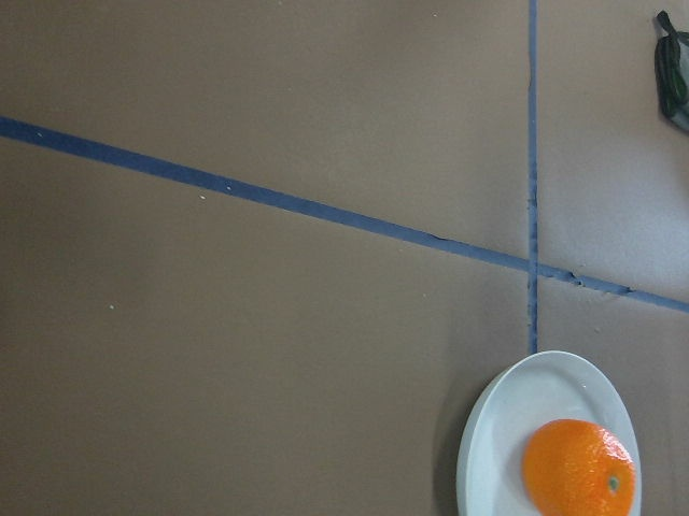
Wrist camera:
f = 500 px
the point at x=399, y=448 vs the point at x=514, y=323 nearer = The point at x=399, y=448.
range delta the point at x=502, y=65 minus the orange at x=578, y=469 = 0.091 m.
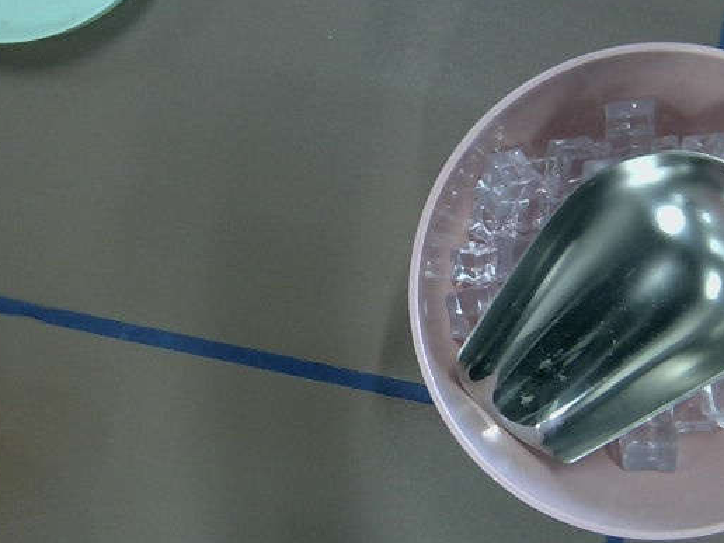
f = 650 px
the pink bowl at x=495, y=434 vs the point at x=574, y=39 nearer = The pink bowl at x=495, y=434.
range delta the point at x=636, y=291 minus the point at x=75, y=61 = -0.099 m.
